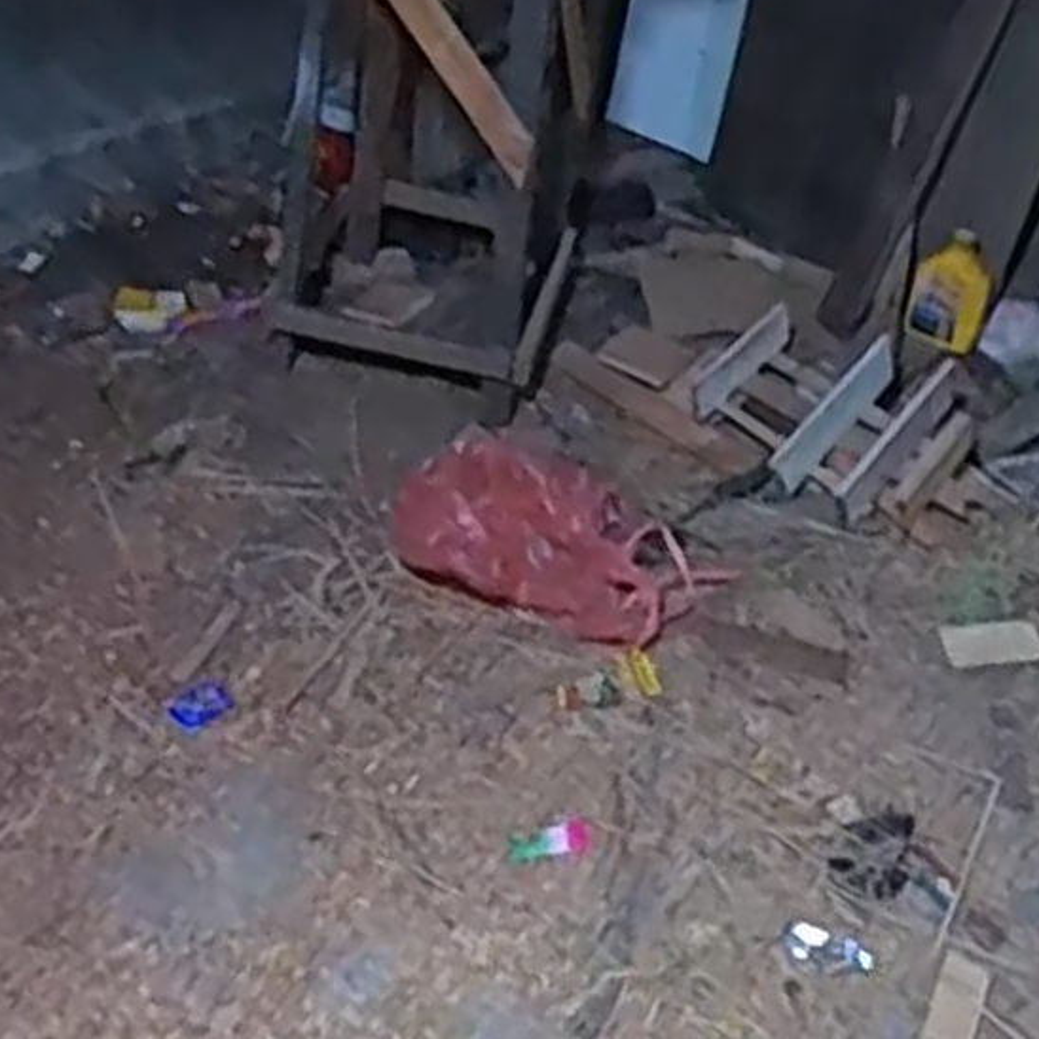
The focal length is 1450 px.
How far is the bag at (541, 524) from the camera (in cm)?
182.2
